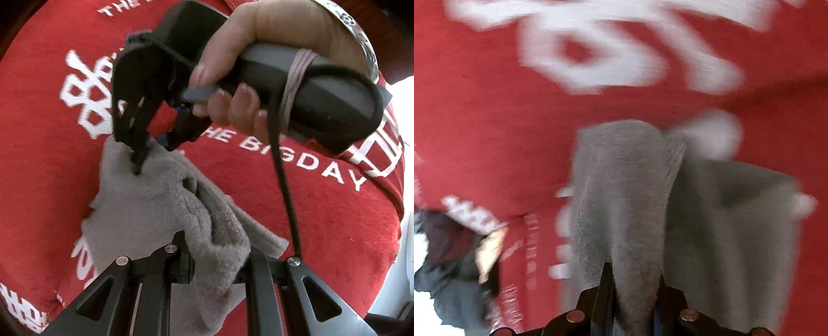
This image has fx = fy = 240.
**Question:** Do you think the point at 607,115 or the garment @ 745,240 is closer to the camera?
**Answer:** The garment @ 745,240

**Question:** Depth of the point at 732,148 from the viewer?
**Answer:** 7.2 in

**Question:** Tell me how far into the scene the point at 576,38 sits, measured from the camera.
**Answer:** 4.5 in

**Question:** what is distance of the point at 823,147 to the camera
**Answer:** 4.9 in

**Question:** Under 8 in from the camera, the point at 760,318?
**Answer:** Yes

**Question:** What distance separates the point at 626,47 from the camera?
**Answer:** 4.5 in

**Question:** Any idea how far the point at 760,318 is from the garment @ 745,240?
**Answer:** 2.3 in

